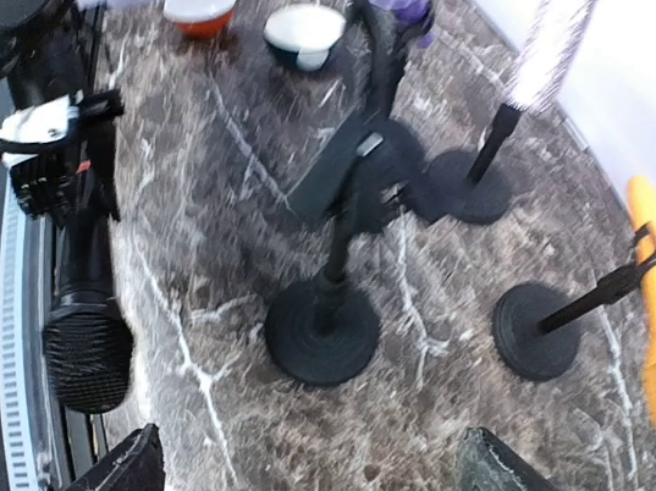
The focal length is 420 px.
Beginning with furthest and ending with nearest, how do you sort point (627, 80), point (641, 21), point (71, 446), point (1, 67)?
1. point (627, 80)
2. point (641, 21)
3. point (71, 446)
4. point (1, 67)

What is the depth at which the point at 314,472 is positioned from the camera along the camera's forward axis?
1.134 ft

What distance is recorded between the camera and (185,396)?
0.365 meters

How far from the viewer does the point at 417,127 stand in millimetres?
535

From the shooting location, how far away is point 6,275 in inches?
15.41

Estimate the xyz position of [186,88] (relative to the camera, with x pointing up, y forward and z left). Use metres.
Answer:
(0.222, 0.539, 0.198)

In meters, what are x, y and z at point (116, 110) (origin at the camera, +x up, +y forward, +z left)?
(0.091, 0.247, 0.141)

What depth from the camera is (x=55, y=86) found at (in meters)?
0.216

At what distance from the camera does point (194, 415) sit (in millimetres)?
358

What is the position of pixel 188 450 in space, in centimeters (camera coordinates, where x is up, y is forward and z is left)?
(-19.1, 34.3, 12.8)

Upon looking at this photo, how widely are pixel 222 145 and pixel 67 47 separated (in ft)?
0.930

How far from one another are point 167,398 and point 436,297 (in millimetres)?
291

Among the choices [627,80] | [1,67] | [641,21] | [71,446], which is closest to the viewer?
[1,67]

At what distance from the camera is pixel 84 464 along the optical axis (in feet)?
1.051

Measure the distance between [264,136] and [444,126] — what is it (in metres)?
0.241

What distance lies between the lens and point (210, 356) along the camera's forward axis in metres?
0.385

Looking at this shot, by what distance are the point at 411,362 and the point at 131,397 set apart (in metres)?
0.277

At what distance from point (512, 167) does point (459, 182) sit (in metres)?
0.104

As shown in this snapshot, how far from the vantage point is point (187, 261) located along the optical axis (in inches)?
16.79

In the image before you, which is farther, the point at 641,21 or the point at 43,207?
the point at 641,21

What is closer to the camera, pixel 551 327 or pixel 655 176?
pixel 551 327

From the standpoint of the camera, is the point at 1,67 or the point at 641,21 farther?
the point at 641,21

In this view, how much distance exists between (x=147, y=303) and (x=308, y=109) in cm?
31.8
